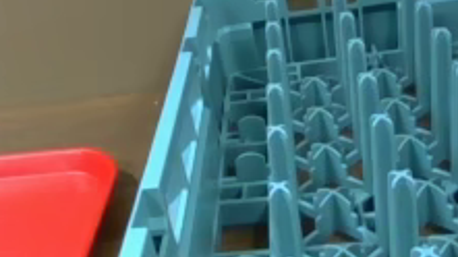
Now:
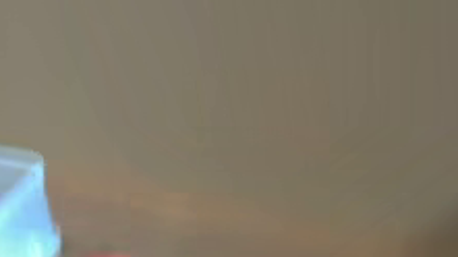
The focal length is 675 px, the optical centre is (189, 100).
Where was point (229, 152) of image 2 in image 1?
out of view
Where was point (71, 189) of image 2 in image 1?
out of view
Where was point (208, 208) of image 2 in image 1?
out of view
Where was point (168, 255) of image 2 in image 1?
out of view
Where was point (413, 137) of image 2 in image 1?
out of view
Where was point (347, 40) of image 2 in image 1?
out of view
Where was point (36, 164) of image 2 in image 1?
out of view
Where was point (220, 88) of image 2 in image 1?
out of view
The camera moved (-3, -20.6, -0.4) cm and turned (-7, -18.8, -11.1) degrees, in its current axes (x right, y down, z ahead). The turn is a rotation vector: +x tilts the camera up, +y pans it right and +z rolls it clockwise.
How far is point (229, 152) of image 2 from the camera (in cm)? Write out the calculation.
In image 1: out of view, so can't triangulate
Depth by eye ≈ 67.1 cm
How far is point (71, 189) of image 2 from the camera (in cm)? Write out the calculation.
In image 1: out of view, so can't triangulate
Depth by eye ≈ 78.6 cm
